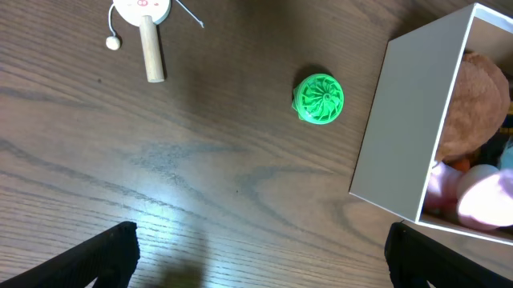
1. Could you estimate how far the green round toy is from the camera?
About 26.2 cm.
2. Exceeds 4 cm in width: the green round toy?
Yes.
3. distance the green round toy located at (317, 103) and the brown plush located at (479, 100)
About 14.4 cm.
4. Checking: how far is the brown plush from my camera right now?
About 23.4 cm.
